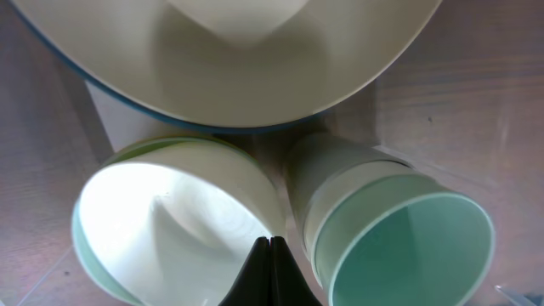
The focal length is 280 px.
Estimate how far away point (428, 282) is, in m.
0.14
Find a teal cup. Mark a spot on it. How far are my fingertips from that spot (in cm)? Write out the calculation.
Where the fingertips would meet: pixel (270, 251), depth ≈ 9.5 cm
Teal cup: pixel (405, 246), depth ≈ 15.8 cm
Forward = object depth - fingertip depth = 15.8 - 9.5 = 6.3 cm
Right of the fingertips ≈ 7.7 cm
Down from the fingertips ≈ 2.0 cm
Total distance = √(forward² + right² + down²) = √(6.3² + 7.7² + 2.0²) = 10.1 cm
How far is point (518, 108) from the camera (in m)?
0.27
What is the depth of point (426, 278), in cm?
14.7
